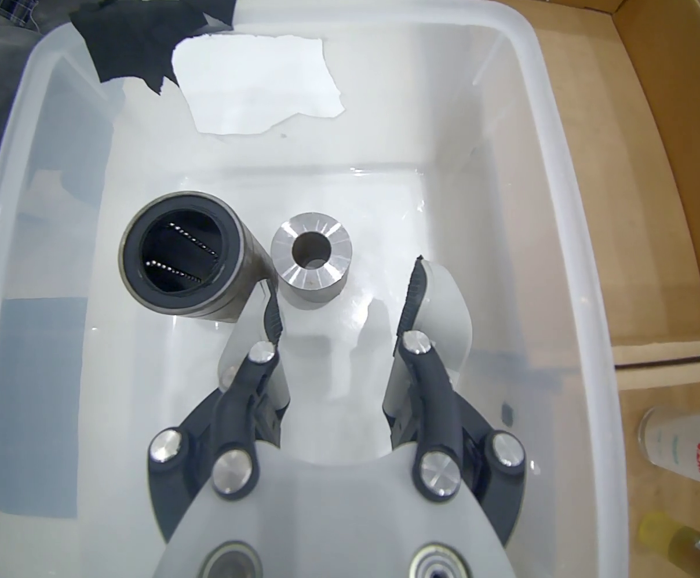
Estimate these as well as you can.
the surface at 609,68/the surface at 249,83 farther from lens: The surface at 609,68.
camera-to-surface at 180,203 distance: 112mm.
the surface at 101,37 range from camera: 95mm.
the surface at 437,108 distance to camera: 144mm.
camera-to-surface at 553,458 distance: 92mm.
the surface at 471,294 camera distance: 147mm.
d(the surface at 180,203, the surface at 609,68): 358mm.
